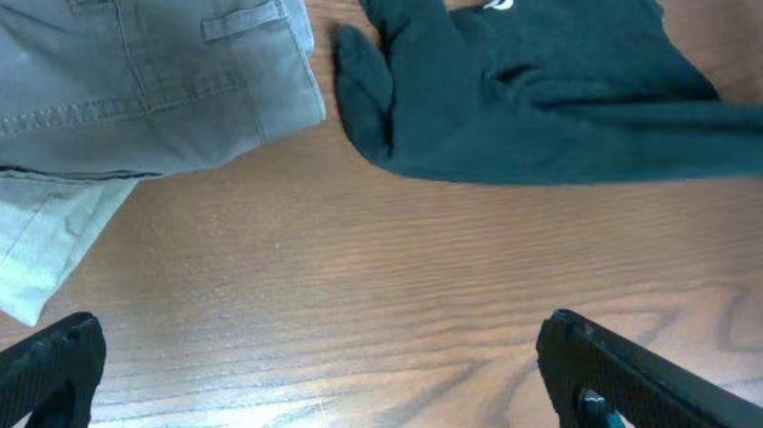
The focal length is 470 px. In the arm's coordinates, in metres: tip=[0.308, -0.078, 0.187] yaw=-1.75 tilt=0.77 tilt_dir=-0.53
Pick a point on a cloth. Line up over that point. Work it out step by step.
Cloth: at (535, 90)
Spot straight below the gripper: (217, 307)
Gap right in the image ≈ 0.246 m
Gap up in the image ≈ 0.173 m
Image right, in the arm's axes = (cos(yaw), sin(yaw)) = (cos(-1.75), sin(-1.75)) = (-0.178, -0.984)
Image up, in the arm's axes = (-sin(yaw), cos(yaw)) = (0.984, -0.178)
Move = gap right * image right + gap up * image up = 0.246 * (-0.178, -0.984) + 0.173 * (0.984, -0.178) = (0.126, -0.273) m
Target = tip + move = (0.308, -0.078) + (0.126, -0.273) = (0.434, -0.351) m
Distance to move = sqrt(0.126^2 + (-0.273)^2) = 0.301 m
Lined up before moving (within 0.02 m)? 0.301 >= 0.02, so no
